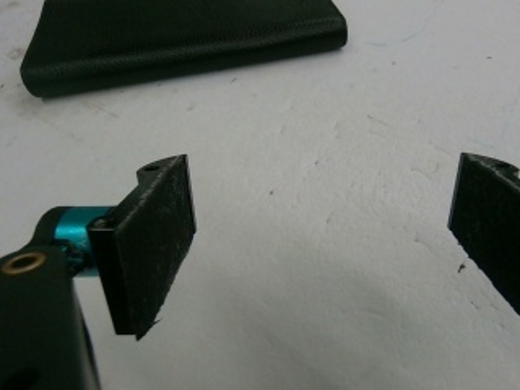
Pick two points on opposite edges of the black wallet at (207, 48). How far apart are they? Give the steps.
Physical size: about 17.6 cm
Opposite edges: (28, 48), (332, 48)
Apparent size = 332 - 28 = 304 px
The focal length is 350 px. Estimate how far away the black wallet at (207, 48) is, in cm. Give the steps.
Depth = focal length * physical size / apparent size = 350 * 17.6 / 304 = 20.3 cm
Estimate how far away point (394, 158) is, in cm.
17.0
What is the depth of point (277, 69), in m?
0.214
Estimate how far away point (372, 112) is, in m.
0.190
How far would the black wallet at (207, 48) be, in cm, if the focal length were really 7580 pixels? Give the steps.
Depth = focal length * physical size / apparent size = 7580 * 17.6 / 304 = 438.8 cm
